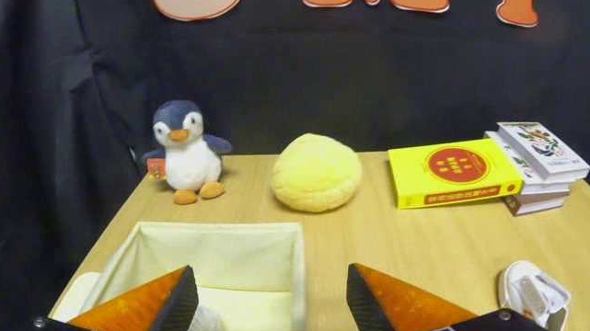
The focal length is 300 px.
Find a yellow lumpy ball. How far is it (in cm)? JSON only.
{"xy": [316, 167], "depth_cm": 51.4}
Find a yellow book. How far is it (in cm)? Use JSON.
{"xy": [455, 172], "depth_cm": 53.2}
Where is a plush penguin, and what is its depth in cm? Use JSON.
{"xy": [192, 149], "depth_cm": 58.7}
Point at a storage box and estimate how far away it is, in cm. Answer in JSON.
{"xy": [246, 257], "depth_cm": 33.0}
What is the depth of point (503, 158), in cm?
51.8
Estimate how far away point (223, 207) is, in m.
0.596
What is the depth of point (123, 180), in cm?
100.5
